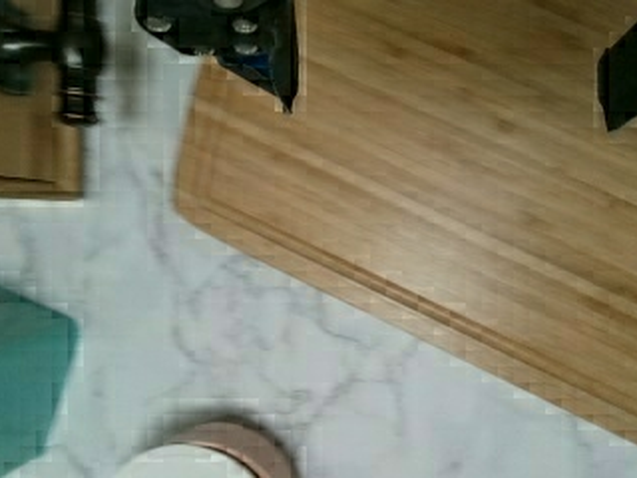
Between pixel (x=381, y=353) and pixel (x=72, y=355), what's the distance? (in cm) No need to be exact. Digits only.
22
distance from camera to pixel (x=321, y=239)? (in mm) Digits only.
391
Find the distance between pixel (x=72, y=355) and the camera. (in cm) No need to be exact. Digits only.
44
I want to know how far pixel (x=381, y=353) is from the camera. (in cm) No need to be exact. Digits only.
40
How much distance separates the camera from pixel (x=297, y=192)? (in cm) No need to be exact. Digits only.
39
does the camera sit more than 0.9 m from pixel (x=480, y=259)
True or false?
False.
